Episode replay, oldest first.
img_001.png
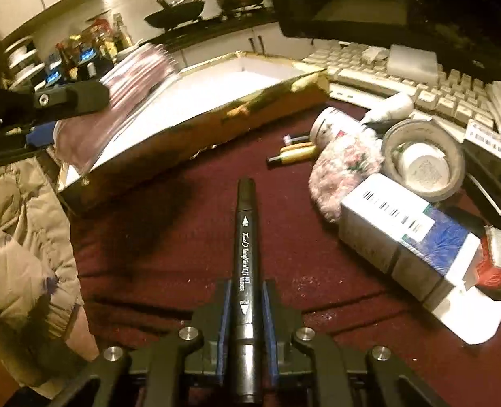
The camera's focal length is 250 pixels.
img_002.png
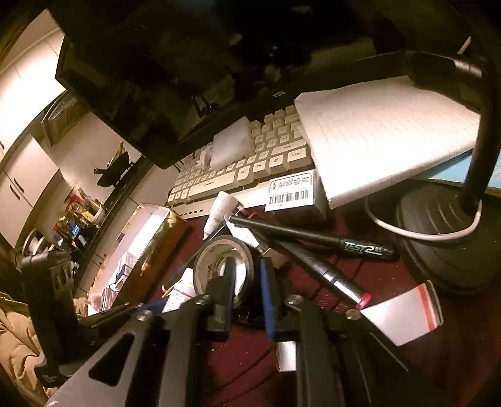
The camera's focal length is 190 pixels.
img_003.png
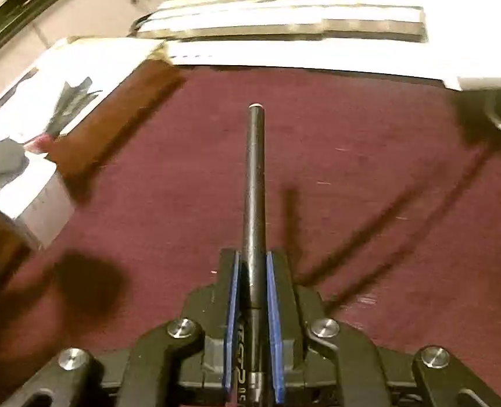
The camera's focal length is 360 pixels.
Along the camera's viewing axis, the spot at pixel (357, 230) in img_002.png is 134mm out.
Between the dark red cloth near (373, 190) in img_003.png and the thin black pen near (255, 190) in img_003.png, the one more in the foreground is the thin black pen.
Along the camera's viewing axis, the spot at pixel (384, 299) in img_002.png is 92mm out.
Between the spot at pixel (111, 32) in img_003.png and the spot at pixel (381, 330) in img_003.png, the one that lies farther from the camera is the spot at pixel (111, 32) in img_003.png.
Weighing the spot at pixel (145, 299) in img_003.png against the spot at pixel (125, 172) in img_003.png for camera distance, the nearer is the spot at pixel (145, 299) in img_003.png.
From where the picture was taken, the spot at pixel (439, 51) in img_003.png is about 172mm away.
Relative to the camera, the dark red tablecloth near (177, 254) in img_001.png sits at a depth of 169mm.
